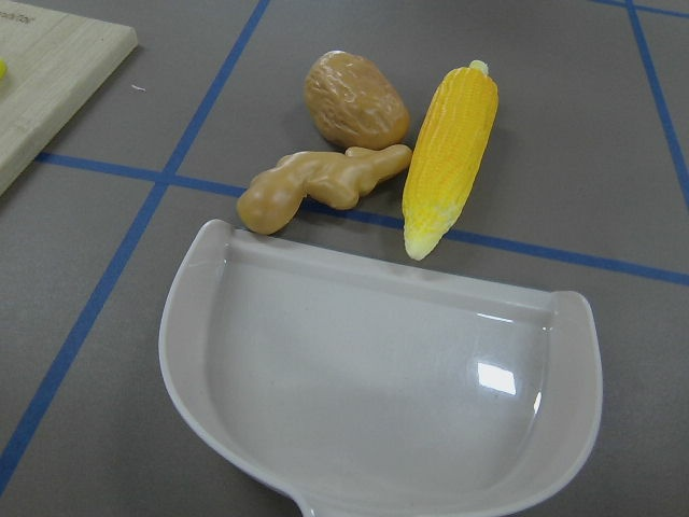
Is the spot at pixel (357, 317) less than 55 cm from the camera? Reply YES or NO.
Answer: YES
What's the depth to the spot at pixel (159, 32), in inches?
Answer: It's 18.3 in away.
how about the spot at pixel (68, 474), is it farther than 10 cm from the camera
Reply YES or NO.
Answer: YES
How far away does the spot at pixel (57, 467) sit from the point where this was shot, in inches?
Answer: It's roughly 9.7 in from the lens.
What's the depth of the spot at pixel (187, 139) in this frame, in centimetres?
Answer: It's about 38.7 cm away.
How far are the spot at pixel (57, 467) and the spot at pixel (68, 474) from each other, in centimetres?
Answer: About 0.7 cm.
